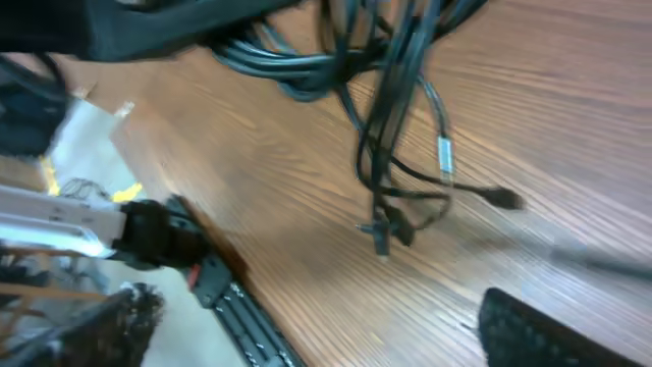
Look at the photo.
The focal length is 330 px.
Which way does the silver-tipped plug at (x=445, y=157) slide in the picture if it's pulled away from the black rail at (x=246, y=307), right or left? right
Sweeping left in the camera image, does the gripper travel toward or away from the silver-tipped plug at (x=445, y=157)? away from
